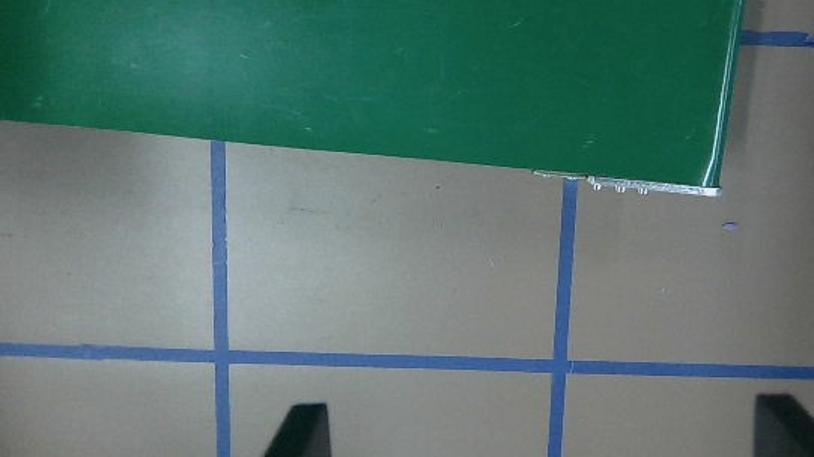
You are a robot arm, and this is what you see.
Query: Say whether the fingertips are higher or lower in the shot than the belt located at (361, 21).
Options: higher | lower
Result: lower
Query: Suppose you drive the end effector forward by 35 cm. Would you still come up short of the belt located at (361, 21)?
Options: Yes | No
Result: No
